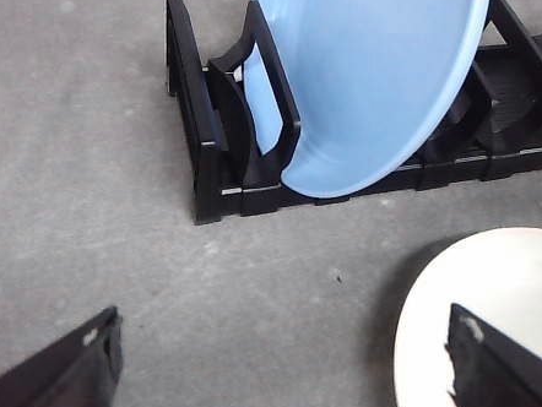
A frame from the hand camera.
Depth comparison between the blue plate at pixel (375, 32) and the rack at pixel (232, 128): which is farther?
the rack
